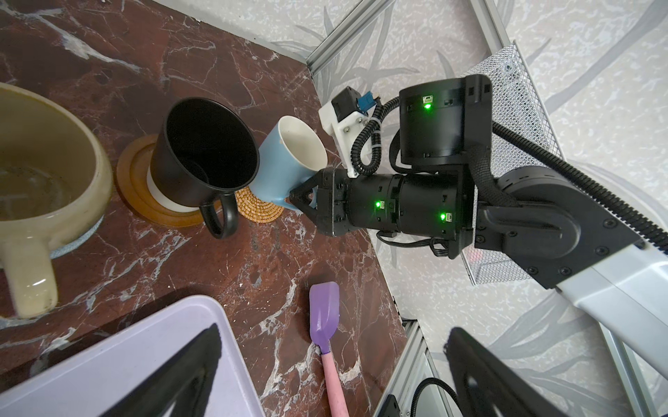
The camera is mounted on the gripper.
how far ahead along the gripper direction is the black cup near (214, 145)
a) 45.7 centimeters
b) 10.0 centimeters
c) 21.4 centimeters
c)
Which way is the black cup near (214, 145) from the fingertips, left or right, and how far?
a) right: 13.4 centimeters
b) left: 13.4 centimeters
b)
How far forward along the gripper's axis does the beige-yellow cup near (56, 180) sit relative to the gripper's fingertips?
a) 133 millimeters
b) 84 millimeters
a)
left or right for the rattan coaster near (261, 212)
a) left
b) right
a)
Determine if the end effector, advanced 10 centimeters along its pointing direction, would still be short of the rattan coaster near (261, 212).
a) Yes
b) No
a)
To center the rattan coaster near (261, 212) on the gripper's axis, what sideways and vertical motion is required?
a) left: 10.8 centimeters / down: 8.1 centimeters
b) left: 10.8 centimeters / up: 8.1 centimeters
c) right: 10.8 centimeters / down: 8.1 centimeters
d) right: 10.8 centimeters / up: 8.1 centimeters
a)
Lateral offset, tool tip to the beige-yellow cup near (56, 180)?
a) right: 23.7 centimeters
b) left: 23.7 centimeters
b)
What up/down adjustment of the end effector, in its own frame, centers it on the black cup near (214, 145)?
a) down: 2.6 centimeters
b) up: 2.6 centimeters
b)
